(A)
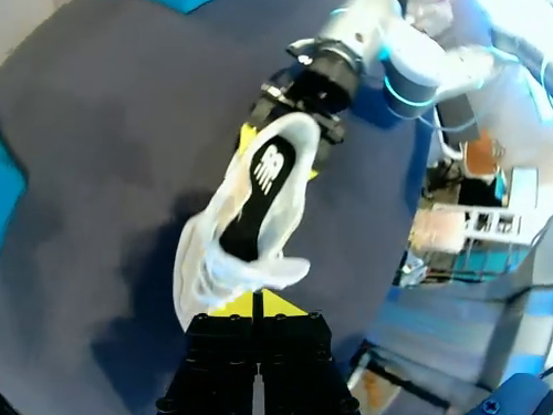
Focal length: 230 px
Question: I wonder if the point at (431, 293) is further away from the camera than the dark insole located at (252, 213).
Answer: Yes.

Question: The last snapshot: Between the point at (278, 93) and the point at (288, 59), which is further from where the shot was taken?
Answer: The point at (288, 59).

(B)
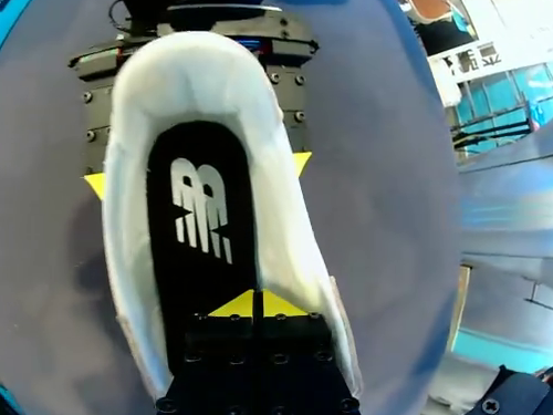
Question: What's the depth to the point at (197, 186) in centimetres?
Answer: 11.8 centimetres.

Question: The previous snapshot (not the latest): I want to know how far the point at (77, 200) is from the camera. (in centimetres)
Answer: 23.5 centimetres.

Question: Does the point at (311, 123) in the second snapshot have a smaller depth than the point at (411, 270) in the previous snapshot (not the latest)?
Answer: Yes.

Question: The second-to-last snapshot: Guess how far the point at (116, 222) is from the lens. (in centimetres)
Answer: 25.7 centimetres.

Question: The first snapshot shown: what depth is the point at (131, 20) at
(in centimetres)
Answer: 27.0 centimetres.

